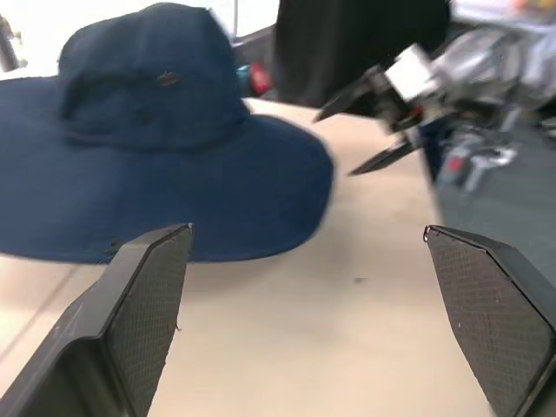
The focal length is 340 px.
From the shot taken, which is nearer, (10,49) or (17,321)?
(17,321)

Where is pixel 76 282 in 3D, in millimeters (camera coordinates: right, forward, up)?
(-191, 320, -69)

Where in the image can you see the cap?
[148,129]

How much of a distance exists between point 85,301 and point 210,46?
25.9 cm

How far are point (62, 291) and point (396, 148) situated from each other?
1.252 feet

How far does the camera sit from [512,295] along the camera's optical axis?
0.211 ft

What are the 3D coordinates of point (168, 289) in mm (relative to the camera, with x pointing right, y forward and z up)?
(-26, 83, -19)

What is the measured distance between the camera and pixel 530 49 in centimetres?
34.4

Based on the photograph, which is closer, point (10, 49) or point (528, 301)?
point (528, 301)

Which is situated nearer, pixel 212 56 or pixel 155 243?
pixel 155 243

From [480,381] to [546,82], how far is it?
39.1 centimetres

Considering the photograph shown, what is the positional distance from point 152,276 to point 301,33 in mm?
865

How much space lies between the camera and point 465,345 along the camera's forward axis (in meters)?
0.08

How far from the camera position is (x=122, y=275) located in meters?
0.07

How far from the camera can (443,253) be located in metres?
0.09

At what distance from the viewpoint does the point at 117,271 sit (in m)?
0.07

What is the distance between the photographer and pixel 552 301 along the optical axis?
6.0 centimetres

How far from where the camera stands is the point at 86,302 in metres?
0.06
